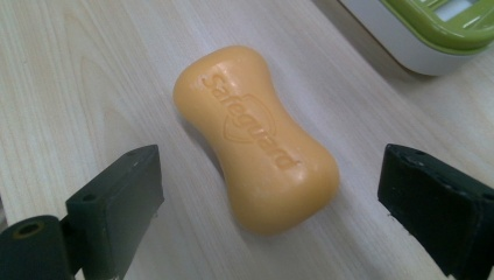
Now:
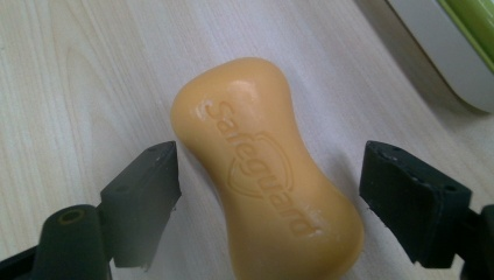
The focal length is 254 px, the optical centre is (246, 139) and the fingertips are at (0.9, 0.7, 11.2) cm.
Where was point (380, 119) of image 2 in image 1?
[346, 91]
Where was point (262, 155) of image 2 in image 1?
[249, 111]
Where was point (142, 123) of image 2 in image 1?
[148, 110]
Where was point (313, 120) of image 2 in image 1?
[292, 96]
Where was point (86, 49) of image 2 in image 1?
[98, 57]
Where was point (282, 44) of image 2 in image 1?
[260, 40]
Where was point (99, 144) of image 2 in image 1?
[111, 131]
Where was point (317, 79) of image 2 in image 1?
[291, 64]
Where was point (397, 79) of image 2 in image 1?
[356, 60]
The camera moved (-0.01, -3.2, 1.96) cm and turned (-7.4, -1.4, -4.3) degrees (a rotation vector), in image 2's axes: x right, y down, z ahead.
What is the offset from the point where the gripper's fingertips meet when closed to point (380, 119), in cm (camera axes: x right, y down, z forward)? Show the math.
Match in image 1: (346, 91)
Lens distortion: small
With the camera's turn undone = (346, 91) rotated by (7.4, 1.4, 4.3) degrees = (361, 64)
Shift in y = 64 - 119 = -55 px
Pixels from centre = 64 - 139 = -75 px
Depth = (focal length · move down - pixels from centre · move ahead) / shift = (254 · (-3.2) - (-75) · 1.96) / (-55) = (-812.8 - (-147)) / (-55) = -665.8 / (-55) = 12.1 cm
Right of the camera = (x - centre x) · depth / focal length = (380 - 246) · 12.1 / 254 = 6.4 cm
Down from the camera = (y - centre y) · depth / focal length = (119 - 139) · 12.1 / 254 = -1.0 cm
From the fingertips = (right, down, depth) - fingertips = (6.4, -1.0, 12.1) - (0.9, 0.7, 11.2) = (5.5, -1.7, 0.9) cm
Between the fingers? no
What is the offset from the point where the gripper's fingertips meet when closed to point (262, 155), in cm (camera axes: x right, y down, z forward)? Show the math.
Match in image 1: (249, 111)
Lens distortion: small
With the camera's turn undone = (249, 111) rotated by (7.4, 1.4, 4.3) degrees = (259, 78)
Shift in y = 78 - 155 = -77 px
Pixels from centre = 78 - 139 = -61 px
Depth = (focal length · move down - pixels from centre · move ahead) / shift = (254 · (-3.2) - (-61) · 1.96) / (-77) = (-812.8 - (-119.56)) / (-77) = -693.24 / (-77) = 9.0 cm
Right of the camera = (x - centre x) · depth / focal length = (262 - 246) · 9.0 / 254 = 0.6 cm
Down from the camera = (y - centre y) · depth / focal length = (155 - 139) · 9.0 / 254 = 0.6 cm
From the fingertips = (right, down, depth) - fingertips = (0.6, 0.6, 9.0) - (0.9, 0.7, 11.2) = (-0.3, -0.1, -2.2) cm
Between the fingers? yes
